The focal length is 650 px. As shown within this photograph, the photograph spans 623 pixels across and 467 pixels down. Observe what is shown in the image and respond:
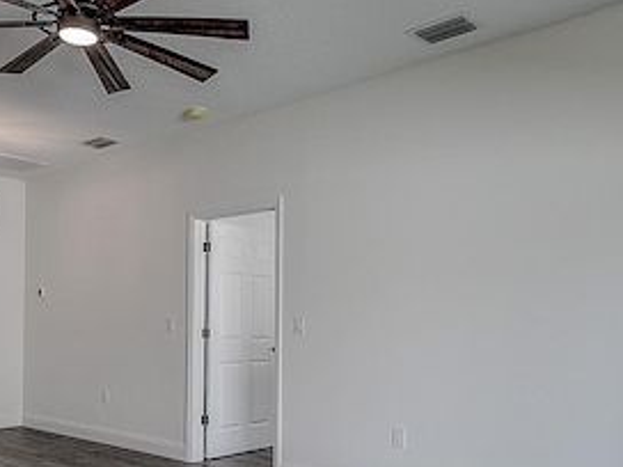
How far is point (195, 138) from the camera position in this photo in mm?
5881

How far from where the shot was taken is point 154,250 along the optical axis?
6019mm

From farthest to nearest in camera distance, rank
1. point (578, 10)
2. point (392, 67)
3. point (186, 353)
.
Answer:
point (186, 353)
point (392, 67)
point (578, 10)

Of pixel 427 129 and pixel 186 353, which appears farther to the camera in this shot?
pixel 186 353

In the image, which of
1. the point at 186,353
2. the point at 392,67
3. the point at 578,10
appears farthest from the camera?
the point at 186,353

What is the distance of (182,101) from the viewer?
16.7 ft

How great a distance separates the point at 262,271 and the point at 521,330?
9.83ft

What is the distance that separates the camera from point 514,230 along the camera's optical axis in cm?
400

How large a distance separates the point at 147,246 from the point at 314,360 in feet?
7.30

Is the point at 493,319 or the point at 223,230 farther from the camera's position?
the point at 223,230

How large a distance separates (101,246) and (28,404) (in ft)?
7.52

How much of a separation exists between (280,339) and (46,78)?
8.20 feet

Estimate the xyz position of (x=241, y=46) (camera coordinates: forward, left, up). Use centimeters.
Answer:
(411, 44, 111)

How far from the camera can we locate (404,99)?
15.0 ft

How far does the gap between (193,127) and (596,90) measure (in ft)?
10.6

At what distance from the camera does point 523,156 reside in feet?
13.2

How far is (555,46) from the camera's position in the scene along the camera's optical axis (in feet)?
13.1

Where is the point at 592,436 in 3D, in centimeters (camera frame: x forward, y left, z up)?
(354, -151, -112)

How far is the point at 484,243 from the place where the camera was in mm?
4095

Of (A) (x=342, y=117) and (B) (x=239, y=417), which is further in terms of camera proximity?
(B) (x=239, y=417)

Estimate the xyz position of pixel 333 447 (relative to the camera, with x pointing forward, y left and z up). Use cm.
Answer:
(459, -15, -158)

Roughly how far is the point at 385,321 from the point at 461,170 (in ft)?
3.59

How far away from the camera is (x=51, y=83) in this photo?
14.9 feet
